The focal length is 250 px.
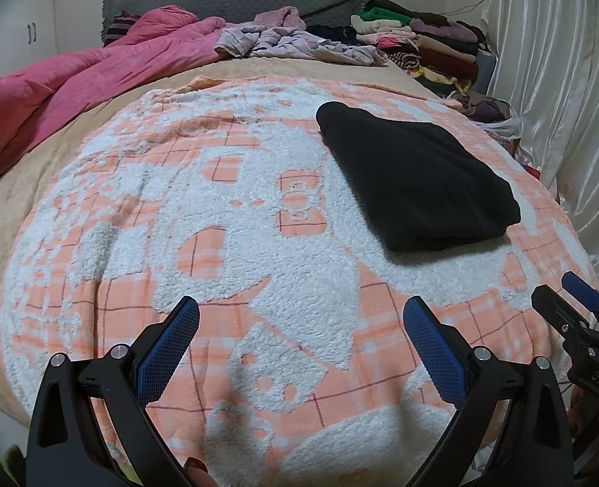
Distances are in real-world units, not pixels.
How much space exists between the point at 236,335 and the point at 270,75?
671mm

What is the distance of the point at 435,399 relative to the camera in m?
0.142

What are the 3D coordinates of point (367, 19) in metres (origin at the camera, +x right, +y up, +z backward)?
(0.490, 1.585, -1.208)

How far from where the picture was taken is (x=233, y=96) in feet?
1.409

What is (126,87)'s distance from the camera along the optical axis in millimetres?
534

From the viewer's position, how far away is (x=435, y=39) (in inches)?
43.36

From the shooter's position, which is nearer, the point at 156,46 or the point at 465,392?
the point at 465,392

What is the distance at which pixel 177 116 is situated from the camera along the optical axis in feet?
1.213

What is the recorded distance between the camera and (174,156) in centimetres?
28.9

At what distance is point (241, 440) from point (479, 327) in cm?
21.4

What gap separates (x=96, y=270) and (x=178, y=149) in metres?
0.202

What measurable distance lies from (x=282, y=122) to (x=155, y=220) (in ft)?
0.827

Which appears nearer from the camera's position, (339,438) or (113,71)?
(339,438)

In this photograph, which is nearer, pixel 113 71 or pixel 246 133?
pixel 246 133

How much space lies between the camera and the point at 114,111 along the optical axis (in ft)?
1.433

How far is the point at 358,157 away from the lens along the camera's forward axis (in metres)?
0.255

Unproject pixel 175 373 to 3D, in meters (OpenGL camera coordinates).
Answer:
(-0.084, -0.090, -0.141)
